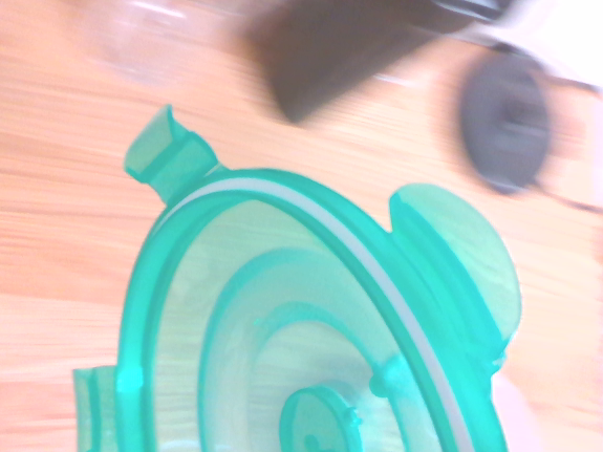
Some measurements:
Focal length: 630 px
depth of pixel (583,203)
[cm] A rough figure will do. 67 cm
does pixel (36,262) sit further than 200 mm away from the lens yes
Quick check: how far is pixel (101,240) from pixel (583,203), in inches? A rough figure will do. 19 in
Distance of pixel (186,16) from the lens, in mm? 493 mm
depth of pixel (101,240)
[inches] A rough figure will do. 17 in
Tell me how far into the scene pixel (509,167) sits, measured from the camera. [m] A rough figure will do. 0.63 m
